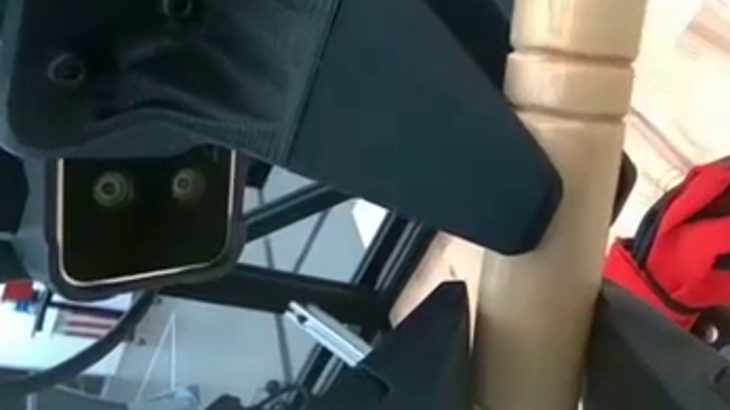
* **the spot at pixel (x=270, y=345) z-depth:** 345.3 centimeters
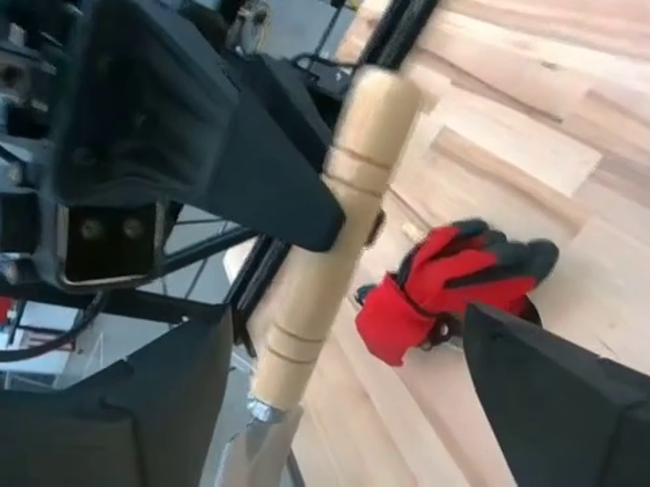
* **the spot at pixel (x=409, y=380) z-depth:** 44.4 centimeters
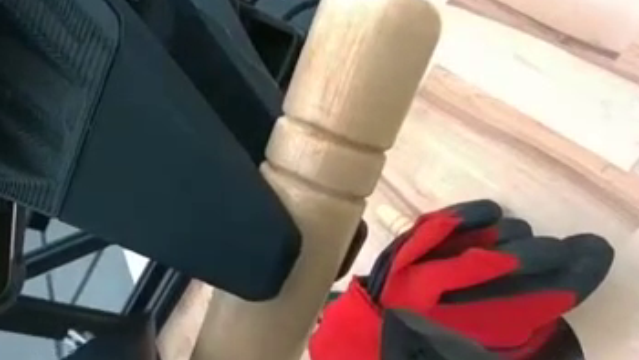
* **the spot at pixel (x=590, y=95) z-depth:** 39.3 centimeters
